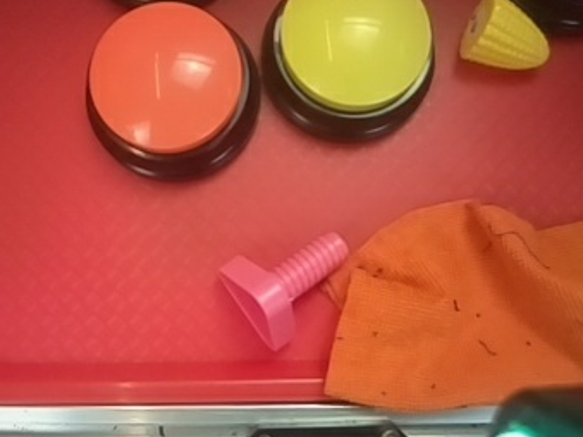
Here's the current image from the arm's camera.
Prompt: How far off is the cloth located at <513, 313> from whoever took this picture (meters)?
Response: Around 0.276m.

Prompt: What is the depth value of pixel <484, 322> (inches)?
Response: It's about 10.9in away.

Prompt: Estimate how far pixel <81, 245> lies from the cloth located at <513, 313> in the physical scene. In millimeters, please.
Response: Close to 219mm.

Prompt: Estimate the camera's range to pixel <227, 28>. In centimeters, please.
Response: Somewhere near 26.5cm.

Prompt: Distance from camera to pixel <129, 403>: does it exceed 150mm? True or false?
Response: True.

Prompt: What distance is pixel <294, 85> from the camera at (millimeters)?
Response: Roughly 275mm from the viewpoint.

